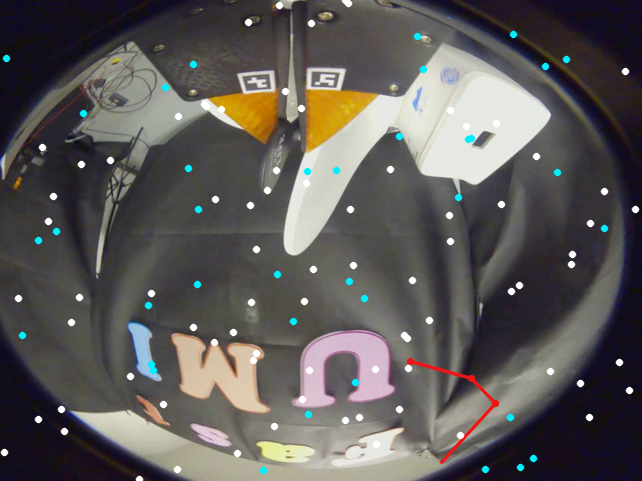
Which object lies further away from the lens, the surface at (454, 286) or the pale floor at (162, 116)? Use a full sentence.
Of the two, the surface at (454, 286) and the pale floor at (162, 116), the farther is the pale floor at (162, 116).

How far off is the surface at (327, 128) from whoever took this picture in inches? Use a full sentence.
In this image, the depth of the surface at (327, 128) is roughly 4.0 inches.

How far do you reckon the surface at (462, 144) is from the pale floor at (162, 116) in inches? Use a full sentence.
From the surface at (462, 144) to the pale floor at (162, 116) it is 46.1 inches.

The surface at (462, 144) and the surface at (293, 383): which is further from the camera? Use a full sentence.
Out of the surface at (462, 144) and the surface at (293, 383), the one further from the camera is the surface at (293, 383).

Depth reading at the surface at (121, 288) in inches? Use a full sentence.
Relative to the camera, the surface at (121, 288) sits at a depth of 23.3 inches.

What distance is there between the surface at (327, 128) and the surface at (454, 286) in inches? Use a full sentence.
The estimated distance from the surface at (454, 286) to the surface at (327, 128) is 24.8 inches.

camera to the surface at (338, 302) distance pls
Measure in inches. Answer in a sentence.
The camera's distance to the surface at (338, 302) comes out to 24.8 inches.

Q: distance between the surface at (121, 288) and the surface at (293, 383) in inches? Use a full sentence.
A string stretched from the surface at (121, 288) to the surface at (293, 383) would measure 30.8 inches.

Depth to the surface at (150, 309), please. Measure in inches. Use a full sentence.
Relative to the camera, the surface at (150, 309) sits at a depth of 23.5 inches.

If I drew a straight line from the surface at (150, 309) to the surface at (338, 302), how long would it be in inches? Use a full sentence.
A string stretched from the surface at (150, 309) to the surface at (338, 302) would measure 27.0 inches.

